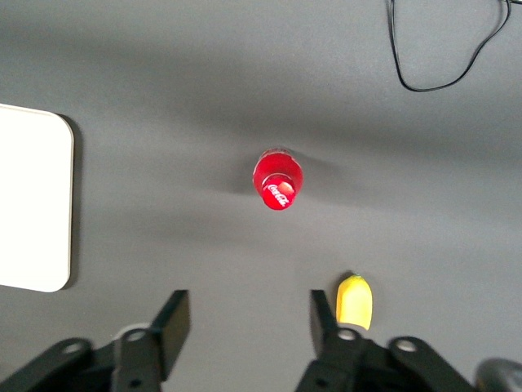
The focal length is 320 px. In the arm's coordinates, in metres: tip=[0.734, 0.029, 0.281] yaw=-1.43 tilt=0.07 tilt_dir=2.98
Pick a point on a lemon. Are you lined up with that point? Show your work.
Lemon: at (355, 301)
Where the gripper would land: (262, 194)
Offset right in the picture: about 0.120 m
Offset up in the picture: about -0.138 m
Picture right, in the arm's axes = (cos(yaw), sin(yaw)) = (cos(-1.43), sin(-1.43)) = (0.140, -0.990)
Picture up, in the arm's axes = (-sin(yaw), cos(yaw)) = (0.990, 0.140)
Move = offset right * picture right + offset up * picture up = 0.120 * (0.140, -0.990) + (-0.138) * (0.990, 0.140) = (-0.120, -0.138) m
Target = tip + move = (0.734, 0.029) + (-0.120, -0.138) = (0.614, -0.109) m
Distance to move = sqrt((-0.120)^2 + (-0.138)^2) = 0.183 m
Lined up (within 0.02 m)? 0.183 >= 0.02, so no
